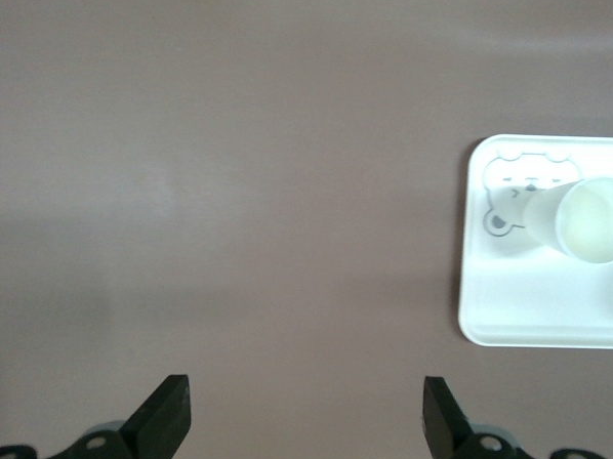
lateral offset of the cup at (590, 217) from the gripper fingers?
0.263 meters to the right
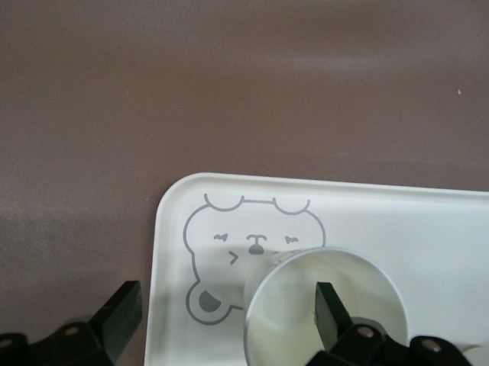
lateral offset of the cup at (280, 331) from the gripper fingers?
0.034 meters to the right
